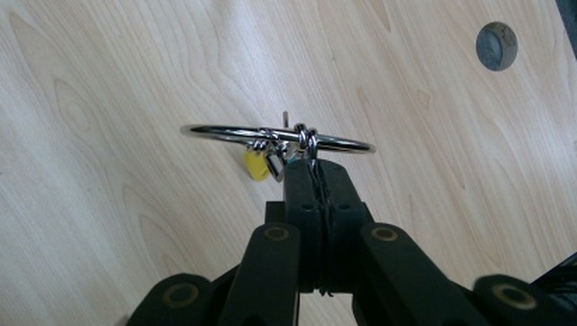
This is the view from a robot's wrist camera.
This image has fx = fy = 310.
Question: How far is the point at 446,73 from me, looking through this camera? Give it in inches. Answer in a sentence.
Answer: The point at 446,73 lies at roughly 11.9 inches from the camera.

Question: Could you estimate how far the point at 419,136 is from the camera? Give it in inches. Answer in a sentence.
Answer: The camera is separated from the point at 419,136 by 11.8 inches.

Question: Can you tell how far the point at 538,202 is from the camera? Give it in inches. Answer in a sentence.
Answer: From the lens, the point at 538,202 is about 13.1 inches away.

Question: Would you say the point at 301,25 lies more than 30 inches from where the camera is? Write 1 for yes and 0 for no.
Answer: 0

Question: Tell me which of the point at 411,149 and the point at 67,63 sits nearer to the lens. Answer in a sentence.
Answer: Measured from the camera, the closer of the point at 411,149 and the point at 67,63 is the point at 67,63.

